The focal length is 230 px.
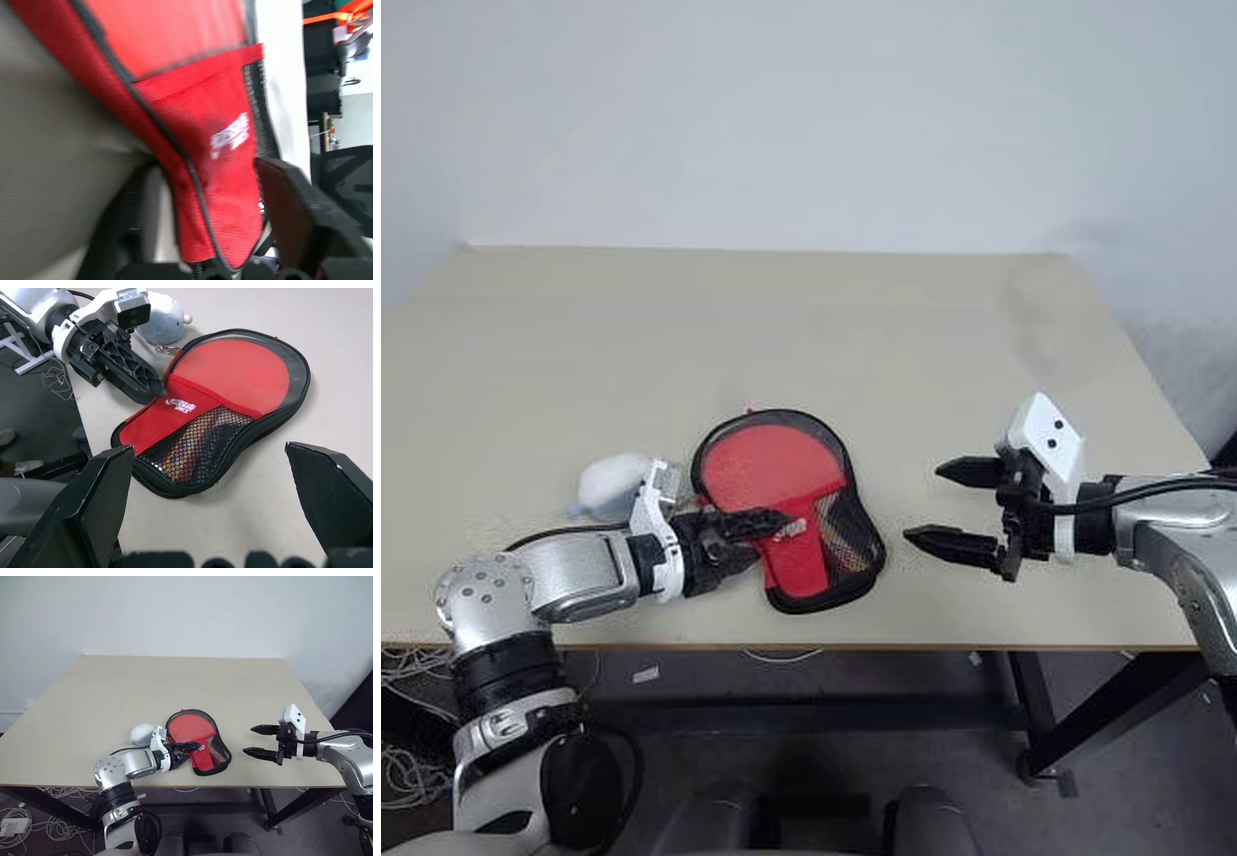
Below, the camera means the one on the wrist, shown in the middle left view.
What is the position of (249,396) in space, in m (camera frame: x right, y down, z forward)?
(0.079, -0.037, 0.273)

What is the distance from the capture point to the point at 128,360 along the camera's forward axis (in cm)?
22.0

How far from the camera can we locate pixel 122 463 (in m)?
0.09

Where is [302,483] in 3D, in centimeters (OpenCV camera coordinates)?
(4.6, 2.2, 8.9)

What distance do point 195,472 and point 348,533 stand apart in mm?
148

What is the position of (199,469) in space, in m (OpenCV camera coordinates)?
(0.015, 0.038, 0.210)

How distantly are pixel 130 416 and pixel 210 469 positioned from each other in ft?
0.41

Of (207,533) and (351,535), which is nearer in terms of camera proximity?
(351,535)

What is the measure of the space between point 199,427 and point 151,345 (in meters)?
0.19

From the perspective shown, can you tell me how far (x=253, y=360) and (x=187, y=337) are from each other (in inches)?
4.73

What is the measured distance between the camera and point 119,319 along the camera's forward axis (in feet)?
0.81

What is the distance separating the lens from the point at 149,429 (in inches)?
9.40

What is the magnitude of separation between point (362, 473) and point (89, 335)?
9.26 inches

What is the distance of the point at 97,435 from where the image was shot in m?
0.27

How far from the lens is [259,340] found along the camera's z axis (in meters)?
0.34

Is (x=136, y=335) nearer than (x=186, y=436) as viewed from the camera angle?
No

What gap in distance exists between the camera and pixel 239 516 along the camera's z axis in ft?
0.67

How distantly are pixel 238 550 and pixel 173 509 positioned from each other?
0.06 metres

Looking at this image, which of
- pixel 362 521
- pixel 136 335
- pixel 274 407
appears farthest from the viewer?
pixel 136 335

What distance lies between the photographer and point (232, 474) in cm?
23.0

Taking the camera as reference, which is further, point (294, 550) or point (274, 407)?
point (274, 407)

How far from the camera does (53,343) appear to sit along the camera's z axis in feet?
0.79

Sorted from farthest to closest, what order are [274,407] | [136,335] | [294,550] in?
1. [136,335]
2. [274,407]
3. [294,550]
